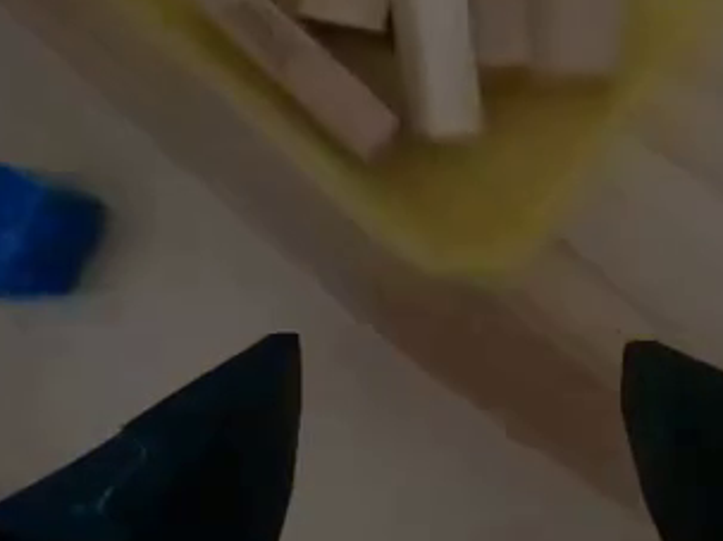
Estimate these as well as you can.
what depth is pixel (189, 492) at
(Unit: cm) 6.7 cm
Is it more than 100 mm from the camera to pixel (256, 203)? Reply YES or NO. YES
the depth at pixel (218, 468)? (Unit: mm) 73 mm
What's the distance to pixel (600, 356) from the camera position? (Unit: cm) 21.0 cm
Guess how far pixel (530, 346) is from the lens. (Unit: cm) 21.3 cm
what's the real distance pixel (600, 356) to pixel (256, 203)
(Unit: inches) 4.1 in
